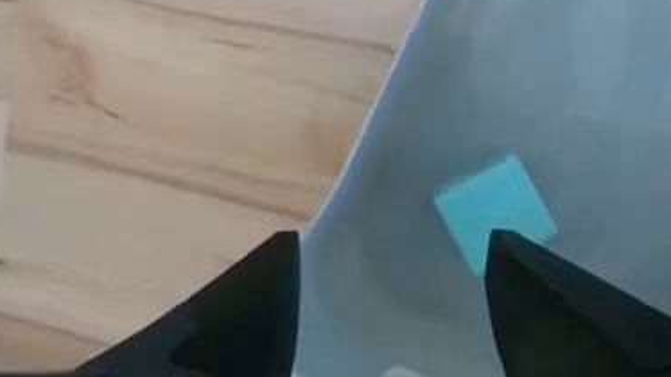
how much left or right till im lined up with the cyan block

right by 1.7 in

